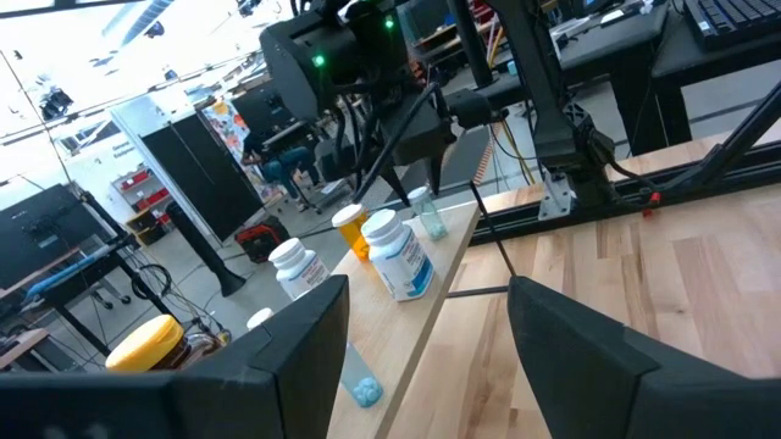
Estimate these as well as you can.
To bring the camera into contact with one of the white cap at (354, 212) or the yellow cap at (150, 342), which needs less travel?
Answer: The yellow cap
Which way, left or right, is the correct direction to pan the camera to centre the yellow cap at (150, 342)?
Answer: Left
From the camera's angle, does the yellow cap at (150, 342) head right if it's pushed at the white bottle at (399, 260)?
Answer: Yes
To bring the camera into contact with one of the yellow cap at (150, 342) or the white cap at (354, 212), which needs more travel?
Answer: The white cap
Coming at the white cap at (354, 212) from the side nearest the gripper: is that from the left or right in the image?
Answer: Right
Treated as a south-up map, would the white bottle at (399, 260) lie to the north of the yellow cap at (150, 342)?
Answer: No
